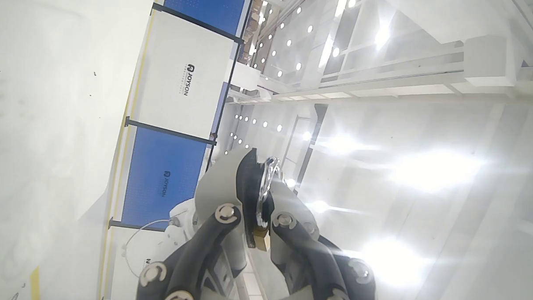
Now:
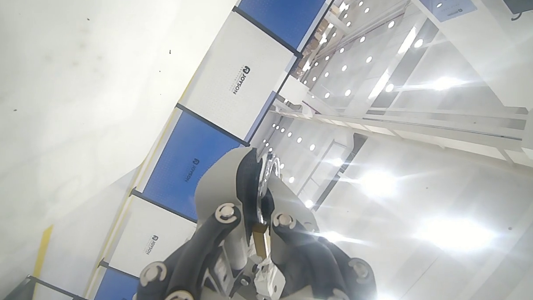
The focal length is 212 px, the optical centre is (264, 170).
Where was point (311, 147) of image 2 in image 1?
[278, 128]
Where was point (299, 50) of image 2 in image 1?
[238, 35]
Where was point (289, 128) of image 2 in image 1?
[252, 115]
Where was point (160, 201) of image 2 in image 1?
[143, 223]
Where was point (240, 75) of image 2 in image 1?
[186, 75]
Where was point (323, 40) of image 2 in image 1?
[262, 19]
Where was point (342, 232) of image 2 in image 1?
[328, 200]
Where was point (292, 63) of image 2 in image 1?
[235, 50]
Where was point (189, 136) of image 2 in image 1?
[153, 150]
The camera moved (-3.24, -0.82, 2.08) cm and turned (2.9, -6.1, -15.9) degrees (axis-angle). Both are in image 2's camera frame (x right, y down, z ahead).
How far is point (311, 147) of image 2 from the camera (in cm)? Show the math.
Match in image 1: (278, 128)
Lens distortion: small
Corrected for the turn = (278, 128) rotated by (-2.9, 6.1, 15.9) degrees = (310, 147)
Parallax in x = 310 - 311 = -1 px, too small to triangulate
Estimated depth ≈ 622.6 cm
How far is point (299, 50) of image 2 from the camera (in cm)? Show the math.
Match in image 1: (238, 35)
Lens distortion: small
Corrected for the turn = (238, 35) rotated by (-2.9, 6.1, 15.9) degrees = (296, 50)
Parallax in x = 296 - 299 = -3 px, too small to triangulate
Estimated depth ≈ 277.2 cm
